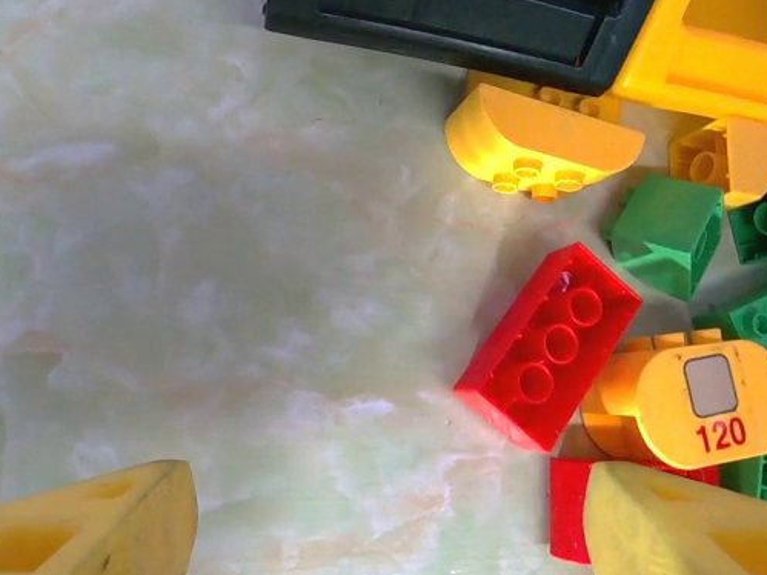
[request] gripper needs to close in on the black bin at pixel (458, 3) — up or down in the frame?
[reply] Up.
[request] The red brick at pixel (549, 345) remains still. In the picture, must the black bin at pixel (458, 3) travel down or up to get to it?
[reply] Down.
[request] In the camera image, which side of the black bin at pixel (458, 3) is the gripper on: left or right?
[reply] Left.
